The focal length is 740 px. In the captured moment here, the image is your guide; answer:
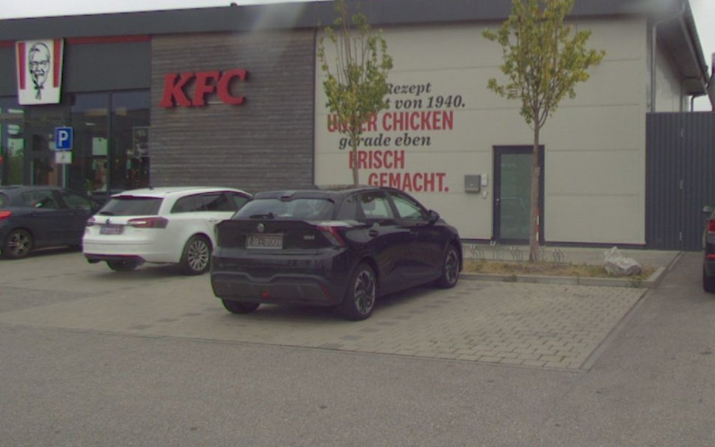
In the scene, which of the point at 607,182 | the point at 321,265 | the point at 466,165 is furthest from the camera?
the point at 466,165

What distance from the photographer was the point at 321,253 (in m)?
8.02

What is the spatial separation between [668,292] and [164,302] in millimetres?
6828

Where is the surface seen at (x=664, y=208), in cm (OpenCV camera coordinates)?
(678, -29, 1568)

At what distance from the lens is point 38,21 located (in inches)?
941

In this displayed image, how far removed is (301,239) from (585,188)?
10.2m

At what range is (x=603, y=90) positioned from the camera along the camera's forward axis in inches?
636

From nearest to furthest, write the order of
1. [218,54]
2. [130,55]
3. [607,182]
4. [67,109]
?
[607,182], [218,54], [130,55], [67,109]

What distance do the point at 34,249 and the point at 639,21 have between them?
13954mm

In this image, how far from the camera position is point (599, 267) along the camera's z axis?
511 inches

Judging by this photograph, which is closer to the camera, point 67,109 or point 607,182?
point 607,182

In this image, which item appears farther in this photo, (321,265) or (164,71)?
(164,71)

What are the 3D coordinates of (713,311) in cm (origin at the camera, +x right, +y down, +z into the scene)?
(432, 106, 859)

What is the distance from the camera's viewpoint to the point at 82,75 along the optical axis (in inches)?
930

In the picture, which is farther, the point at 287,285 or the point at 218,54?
the point at 218,54

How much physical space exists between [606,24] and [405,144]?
5.64m

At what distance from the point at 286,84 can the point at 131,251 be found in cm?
874

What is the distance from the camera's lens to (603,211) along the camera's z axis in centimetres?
1628

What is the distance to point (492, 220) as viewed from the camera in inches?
693

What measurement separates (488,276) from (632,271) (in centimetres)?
219

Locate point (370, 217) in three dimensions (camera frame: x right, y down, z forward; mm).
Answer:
(189, -72, 9341)

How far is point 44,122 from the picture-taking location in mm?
23496

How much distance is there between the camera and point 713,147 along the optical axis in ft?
49.6
